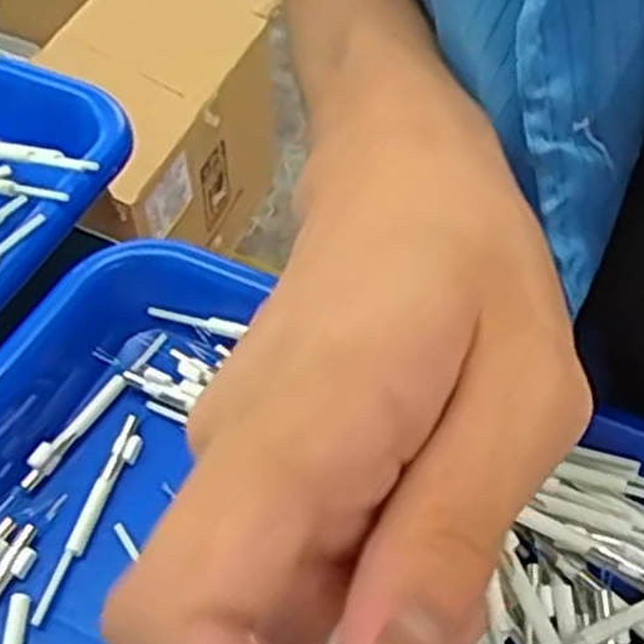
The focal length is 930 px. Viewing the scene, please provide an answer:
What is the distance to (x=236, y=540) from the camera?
13.3 centimetres

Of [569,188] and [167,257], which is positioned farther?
[167,257]

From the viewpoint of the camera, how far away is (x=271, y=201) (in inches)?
52.14

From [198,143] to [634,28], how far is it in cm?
91.0

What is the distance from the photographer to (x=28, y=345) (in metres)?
0.288

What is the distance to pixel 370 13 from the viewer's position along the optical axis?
10.67 inches

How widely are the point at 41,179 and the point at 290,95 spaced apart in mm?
1154

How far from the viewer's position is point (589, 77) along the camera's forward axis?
20.9cm

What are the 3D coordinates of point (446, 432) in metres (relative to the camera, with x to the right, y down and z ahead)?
(0.021, 0.018, 0.152)

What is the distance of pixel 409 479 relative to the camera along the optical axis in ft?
0.489

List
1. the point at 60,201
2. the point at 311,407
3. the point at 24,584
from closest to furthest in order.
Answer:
the point at 311,407 < the point at 24,584 < the point at 60,201

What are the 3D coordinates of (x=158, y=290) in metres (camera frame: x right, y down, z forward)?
(-0.055, -0.010, 0.320)

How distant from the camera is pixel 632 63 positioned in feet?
0.670

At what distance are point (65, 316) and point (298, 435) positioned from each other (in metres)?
0.179

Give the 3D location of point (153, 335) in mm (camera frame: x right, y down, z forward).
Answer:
(-57, 5, 318)

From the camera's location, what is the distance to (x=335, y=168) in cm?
22.4

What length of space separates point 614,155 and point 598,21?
0.032m

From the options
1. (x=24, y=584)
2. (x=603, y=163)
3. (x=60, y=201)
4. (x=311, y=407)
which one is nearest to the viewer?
(x=311, y=407)

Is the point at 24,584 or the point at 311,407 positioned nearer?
the point at 311,407

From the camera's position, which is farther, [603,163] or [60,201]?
[60,201]

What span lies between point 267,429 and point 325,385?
0.011m

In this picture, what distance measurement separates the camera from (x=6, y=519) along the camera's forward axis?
27.0 cm

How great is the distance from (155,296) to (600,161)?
159 millimetres
